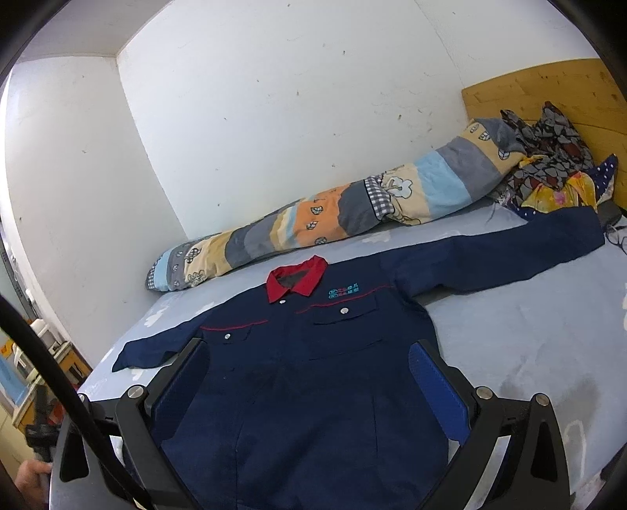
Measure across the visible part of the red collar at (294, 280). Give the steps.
True size ≈ 16.5 cm
Edges: (266, 290), (324, 271)
Apparent size = √((324 - 266)² + (290 - 271)²) = 61 px
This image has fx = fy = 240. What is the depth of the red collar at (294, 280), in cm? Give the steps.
Depth = focal length × true size / apparent size = 240 × 16.5 / 61 = 64.9 cm
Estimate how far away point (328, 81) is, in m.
0.96
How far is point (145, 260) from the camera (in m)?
1.19
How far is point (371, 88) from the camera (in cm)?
94.7
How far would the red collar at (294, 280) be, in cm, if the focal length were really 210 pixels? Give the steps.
Depth = focal length × true size / apparent size = 210 × 16.5 / 61 = 56.8 cm
